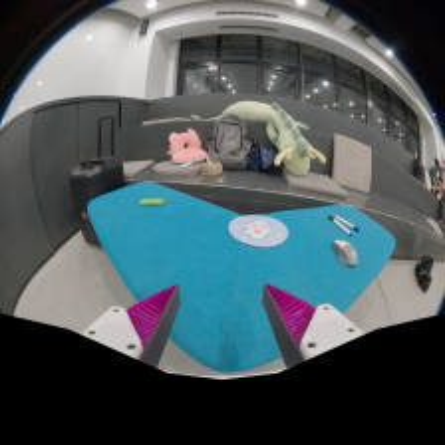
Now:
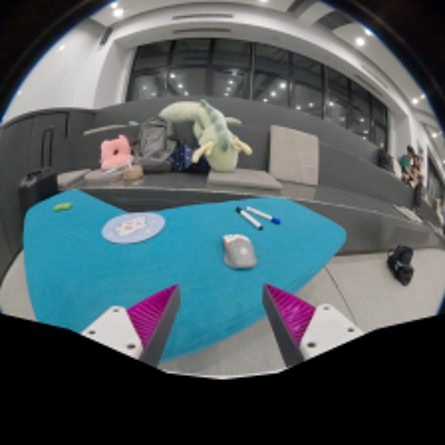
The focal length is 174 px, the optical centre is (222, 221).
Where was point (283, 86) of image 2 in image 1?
[330, 88]
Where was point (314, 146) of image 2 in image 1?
[368, 156]
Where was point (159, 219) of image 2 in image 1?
[279, 223]
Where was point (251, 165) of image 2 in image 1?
[317, 169]
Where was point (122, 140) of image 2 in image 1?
[191, 134]
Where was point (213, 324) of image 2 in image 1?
[348, 303]
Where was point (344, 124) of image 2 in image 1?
[385, 130]
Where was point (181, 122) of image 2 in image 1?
[253, 122]
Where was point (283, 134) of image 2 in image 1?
[344, 143]
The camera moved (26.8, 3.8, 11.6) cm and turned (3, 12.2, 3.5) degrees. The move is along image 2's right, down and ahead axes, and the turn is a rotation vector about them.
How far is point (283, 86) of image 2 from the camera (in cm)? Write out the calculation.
Match in image 1: (330, 88)
Lens distortion: too large to triangulate
Depth by eye: about 222.6 cm
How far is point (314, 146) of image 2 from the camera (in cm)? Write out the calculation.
Match in image 1: (368, 156)
Lens distortion: too large to triangulate
Depth by eye: about 127.1 cm
